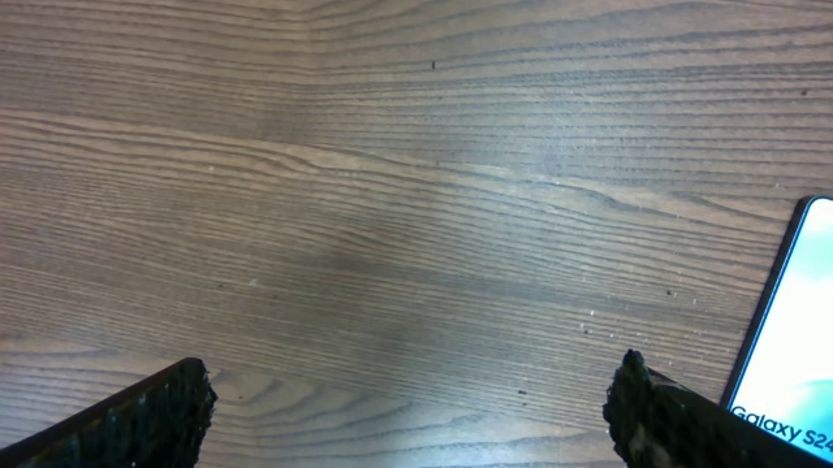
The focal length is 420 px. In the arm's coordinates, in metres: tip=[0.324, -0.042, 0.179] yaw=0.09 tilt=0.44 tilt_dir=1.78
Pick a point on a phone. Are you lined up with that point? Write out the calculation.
Phone: at (778, 389)
Going straight down, the gripper lands at: (432, 279)
Error right in the picture ≈ 0.218 m
Error up in the picture ≈ -0.066 m
Picture right, in the arm's axes = (cos(yaw), sin(yaw)) = (cos(0.09), sin(0.09)) = (0.996, 0.090)
Picture up, in the arm's axes = (-sin(yaw), cos(yaw)) = (-0.090, 0.996)
Move = error right × picture right + error up × picture up = 0.218 × (0.996, 0.090) + (-0.066) × (-0.090, 0.996) = (0.223, -0.046) m
Goal = tip + move = (0.324, -0.042) + (0.223, -0.046) = (0.547, -0.088) m
Length of the move = √(0.223² + (-0.046)²) = 0.228 m
Lined up (within 0.02 m)? 0.228 ≥ 0.02, so no
